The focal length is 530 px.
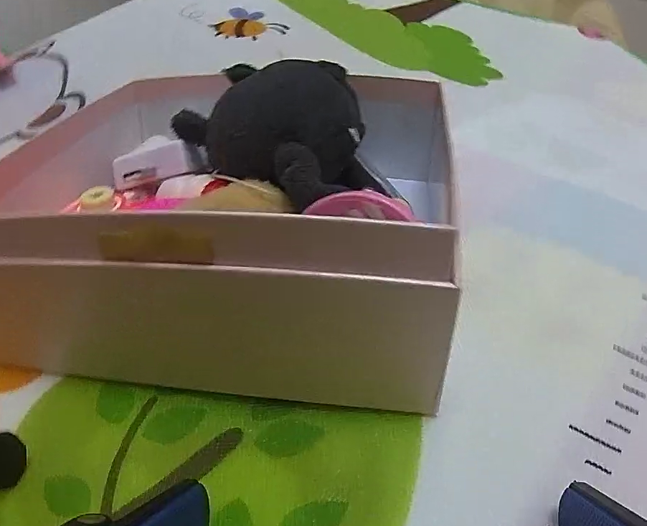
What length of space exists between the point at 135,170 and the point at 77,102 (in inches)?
9.77

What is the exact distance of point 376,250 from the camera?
5.54 inches

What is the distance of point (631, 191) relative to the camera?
32.8 centimetres

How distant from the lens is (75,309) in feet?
0.545

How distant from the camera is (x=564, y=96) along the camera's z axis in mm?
500

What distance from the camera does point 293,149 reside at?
0.229m

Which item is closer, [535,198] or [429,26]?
[535,198]

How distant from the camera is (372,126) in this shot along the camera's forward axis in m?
0.280

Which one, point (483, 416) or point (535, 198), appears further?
point (535, 198)

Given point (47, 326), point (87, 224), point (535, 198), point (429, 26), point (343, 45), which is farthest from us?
point (429, 26)

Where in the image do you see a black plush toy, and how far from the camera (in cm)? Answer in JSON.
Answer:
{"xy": [290, 127], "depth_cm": 23.8}

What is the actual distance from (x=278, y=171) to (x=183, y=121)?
0.069 meters

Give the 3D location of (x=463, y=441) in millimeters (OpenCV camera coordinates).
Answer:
(44, 56, 157)

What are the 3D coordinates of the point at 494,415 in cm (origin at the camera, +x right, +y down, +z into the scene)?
(5.6, 5.0, 16.5)

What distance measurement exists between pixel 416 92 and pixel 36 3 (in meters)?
1.358

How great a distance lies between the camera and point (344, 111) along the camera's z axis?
25.2cm

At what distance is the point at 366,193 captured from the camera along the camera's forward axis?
0.178m

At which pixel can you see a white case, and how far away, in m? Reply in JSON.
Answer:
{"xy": [150, 159], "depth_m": 0.267}

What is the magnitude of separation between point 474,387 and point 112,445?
0.125 meters
